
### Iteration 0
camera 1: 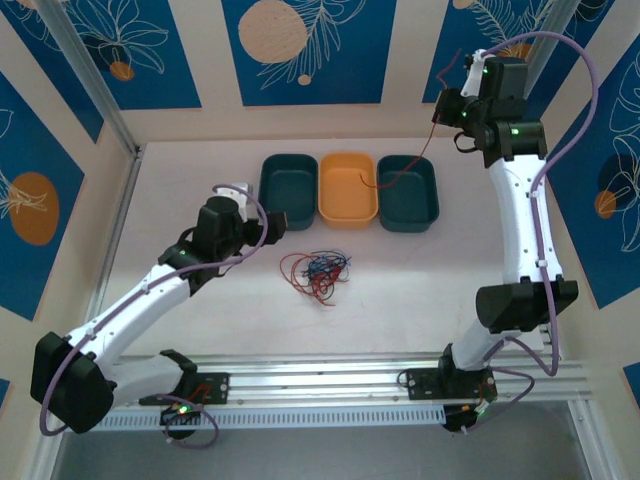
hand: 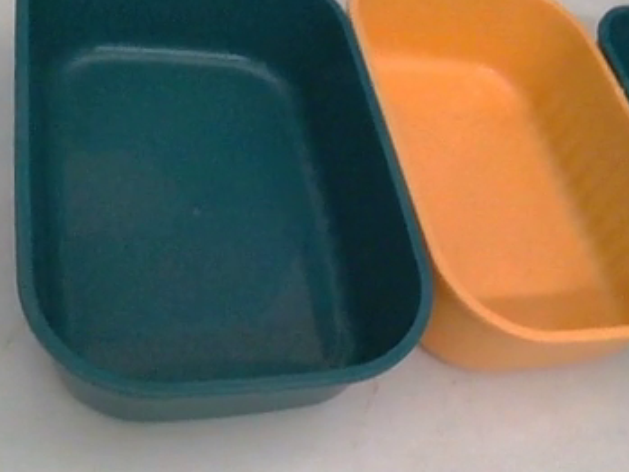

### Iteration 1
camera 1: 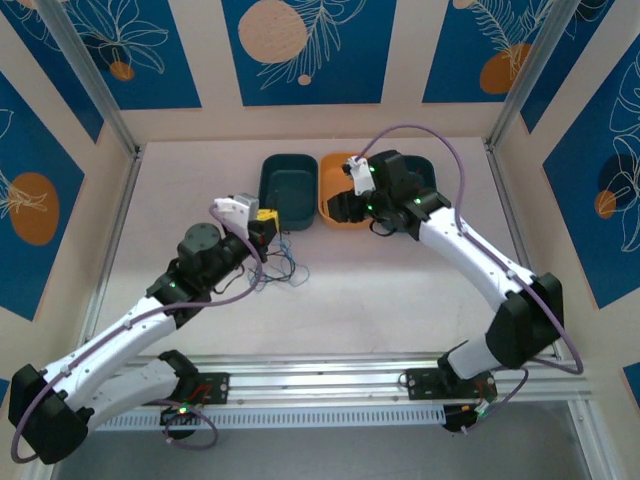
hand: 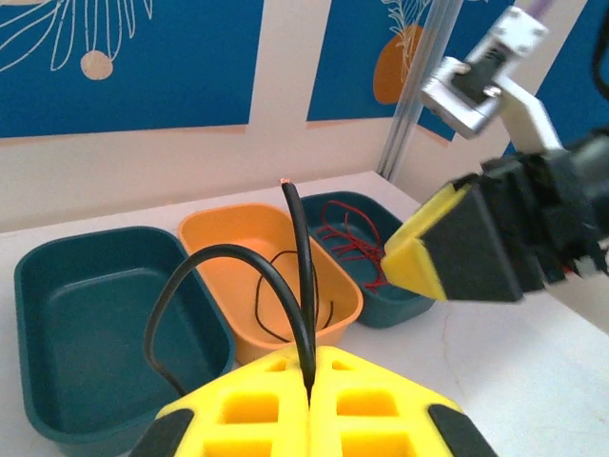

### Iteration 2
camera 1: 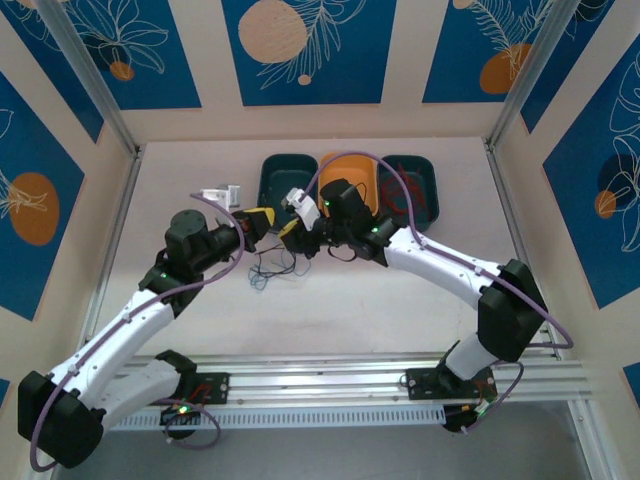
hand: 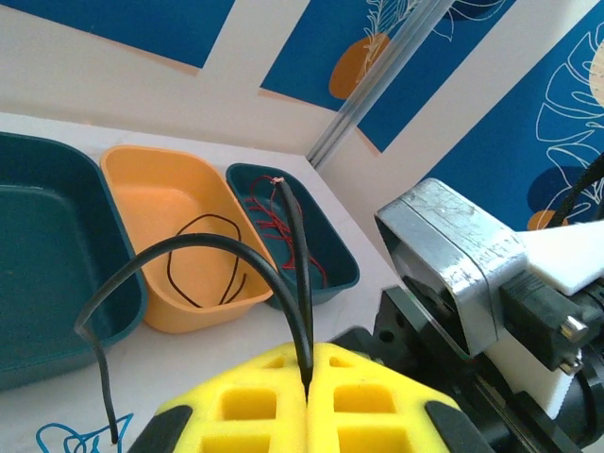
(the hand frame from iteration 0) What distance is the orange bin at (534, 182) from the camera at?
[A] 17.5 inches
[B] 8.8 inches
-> A
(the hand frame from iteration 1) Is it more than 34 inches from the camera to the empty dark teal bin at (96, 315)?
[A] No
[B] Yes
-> A
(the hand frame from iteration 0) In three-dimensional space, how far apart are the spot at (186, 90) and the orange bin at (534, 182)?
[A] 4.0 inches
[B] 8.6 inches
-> B
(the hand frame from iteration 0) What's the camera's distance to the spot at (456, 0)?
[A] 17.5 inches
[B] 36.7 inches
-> A
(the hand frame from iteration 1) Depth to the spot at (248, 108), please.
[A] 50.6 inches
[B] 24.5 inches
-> B
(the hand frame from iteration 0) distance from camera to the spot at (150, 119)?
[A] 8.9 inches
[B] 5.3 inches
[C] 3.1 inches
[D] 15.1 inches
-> D
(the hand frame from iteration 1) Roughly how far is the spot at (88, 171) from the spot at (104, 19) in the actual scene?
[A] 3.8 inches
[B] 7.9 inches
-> B
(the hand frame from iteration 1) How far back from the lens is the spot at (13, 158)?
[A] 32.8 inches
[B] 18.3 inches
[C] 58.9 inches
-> B
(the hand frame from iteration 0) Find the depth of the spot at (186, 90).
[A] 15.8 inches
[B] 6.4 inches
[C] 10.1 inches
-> A
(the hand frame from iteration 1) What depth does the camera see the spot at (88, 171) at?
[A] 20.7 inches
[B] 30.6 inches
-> A
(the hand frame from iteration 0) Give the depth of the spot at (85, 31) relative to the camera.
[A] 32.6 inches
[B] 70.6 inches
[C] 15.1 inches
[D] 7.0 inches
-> C
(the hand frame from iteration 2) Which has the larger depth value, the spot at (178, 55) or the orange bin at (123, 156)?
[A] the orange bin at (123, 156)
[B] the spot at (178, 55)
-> B
